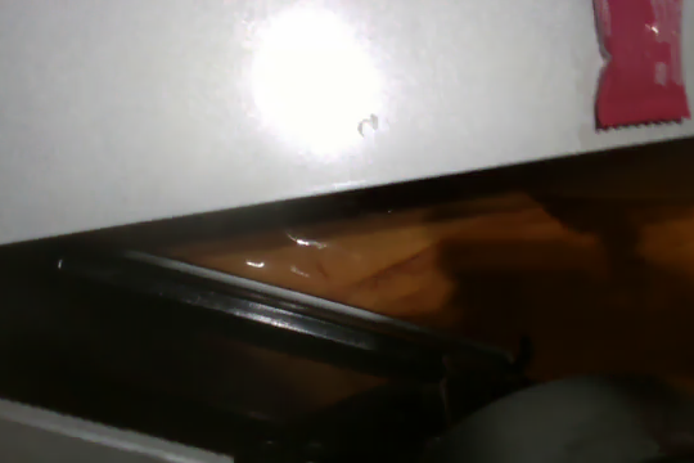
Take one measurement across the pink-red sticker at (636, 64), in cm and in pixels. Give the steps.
Physical size ≈ 2.1 cm
Edge pixels: (604, 65), (681, 63)
Size in the image = √((681 - 604)² + (65 - 63)²) = 77 px
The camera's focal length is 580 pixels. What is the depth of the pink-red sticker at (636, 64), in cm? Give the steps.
Depth = focal length × physical size / size in the image = 580 × 2.1 / 77 = 15.8 cm
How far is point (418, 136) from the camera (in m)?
0.18
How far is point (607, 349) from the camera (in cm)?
45.9
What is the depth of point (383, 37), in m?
0.17
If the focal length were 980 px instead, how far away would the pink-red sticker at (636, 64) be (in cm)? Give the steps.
Depth = focal length × physical size / size in the image = 980 × 2.1 / 77 = 26.7 cm
